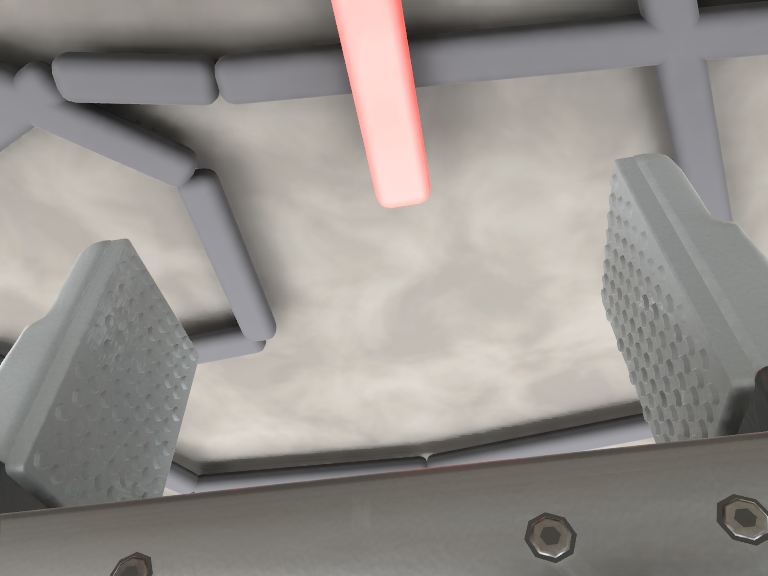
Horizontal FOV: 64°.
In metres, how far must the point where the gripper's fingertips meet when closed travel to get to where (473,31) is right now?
0.11

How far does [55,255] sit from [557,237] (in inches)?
8.98

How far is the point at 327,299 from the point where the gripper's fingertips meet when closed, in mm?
174

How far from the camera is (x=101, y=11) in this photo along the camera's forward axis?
0.21m

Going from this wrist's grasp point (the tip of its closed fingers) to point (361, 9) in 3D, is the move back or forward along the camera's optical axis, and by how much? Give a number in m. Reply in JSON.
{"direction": "forward", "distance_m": 0.046}

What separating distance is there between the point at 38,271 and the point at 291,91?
164mm

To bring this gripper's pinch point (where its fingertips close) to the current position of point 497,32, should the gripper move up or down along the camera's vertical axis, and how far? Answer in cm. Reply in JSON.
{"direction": "up", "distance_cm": 7.8}

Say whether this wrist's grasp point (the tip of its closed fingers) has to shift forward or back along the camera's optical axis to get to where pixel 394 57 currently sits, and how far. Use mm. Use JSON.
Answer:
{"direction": "forward", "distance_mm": 55}

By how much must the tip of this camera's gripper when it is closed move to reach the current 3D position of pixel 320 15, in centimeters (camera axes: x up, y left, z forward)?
(8.8, 2.0, 7.7)

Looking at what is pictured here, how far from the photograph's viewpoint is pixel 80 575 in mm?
65

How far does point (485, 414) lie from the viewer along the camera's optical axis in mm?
372

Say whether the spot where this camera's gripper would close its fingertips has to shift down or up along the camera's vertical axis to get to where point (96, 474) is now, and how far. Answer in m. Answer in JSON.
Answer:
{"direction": "down", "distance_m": 0.035}

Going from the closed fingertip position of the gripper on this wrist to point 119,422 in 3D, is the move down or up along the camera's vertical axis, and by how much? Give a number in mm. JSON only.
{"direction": "down", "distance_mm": 28}

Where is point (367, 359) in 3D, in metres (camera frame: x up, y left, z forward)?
(-0.039, 0.009, 0.335)

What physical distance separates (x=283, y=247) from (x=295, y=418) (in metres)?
0.14

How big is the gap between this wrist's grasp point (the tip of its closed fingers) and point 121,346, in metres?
0.05

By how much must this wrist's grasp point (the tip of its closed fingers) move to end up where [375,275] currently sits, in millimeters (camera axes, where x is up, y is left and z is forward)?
(2, 3, 161)

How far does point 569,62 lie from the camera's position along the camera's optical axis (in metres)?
0.20

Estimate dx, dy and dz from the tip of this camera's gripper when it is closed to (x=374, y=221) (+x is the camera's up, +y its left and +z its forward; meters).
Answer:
(0.025, 0.003, 0.138)

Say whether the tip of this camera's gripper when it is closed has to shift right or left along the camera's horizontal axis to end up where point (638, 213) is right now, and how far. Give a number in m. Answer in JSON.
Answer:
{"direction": "right", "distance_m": 0.044}
